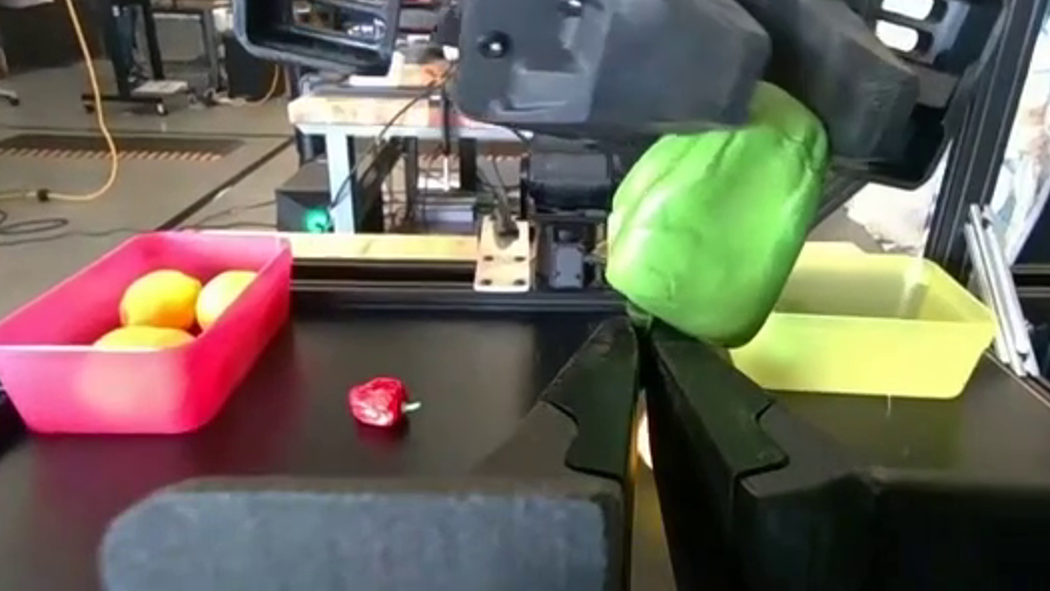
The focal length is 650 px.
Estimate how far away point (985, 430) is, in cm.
44.7
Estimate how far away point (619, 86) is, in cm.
10.3
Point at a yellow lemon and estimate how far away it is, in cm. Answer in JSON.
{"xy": [130, 336], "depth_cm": 40.5}
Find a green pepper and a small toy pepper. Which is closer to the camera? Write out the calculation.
Green pepper: at (715, 200), depth ≈ 9.3 cm
Small toy pepper: at (378, 396), depth ≈ 42.0 cm
Compare the depths: 9.3 < 42.0
Closer: green pepper
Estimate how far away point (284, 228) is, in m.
1.98
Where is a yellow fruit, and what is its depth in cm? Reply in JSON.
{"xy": [156, 304], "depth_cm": 47.6}
